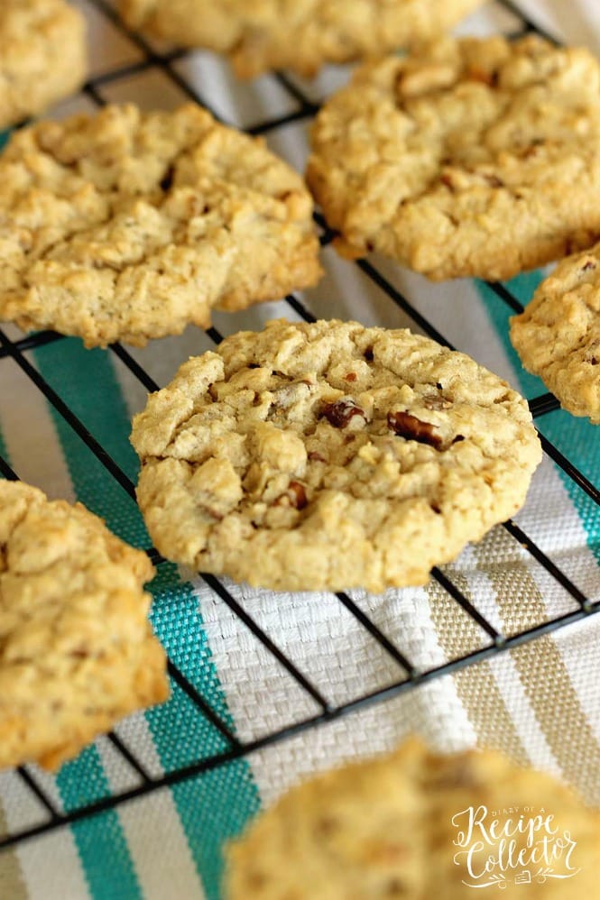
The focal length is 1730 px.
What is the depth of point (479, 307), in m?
0.398
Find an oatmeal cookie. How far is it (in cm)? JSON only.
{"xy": [330, 457], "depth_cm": 32.3}
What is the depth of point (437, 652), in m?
0.328
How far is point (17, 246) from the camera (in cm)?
36.0
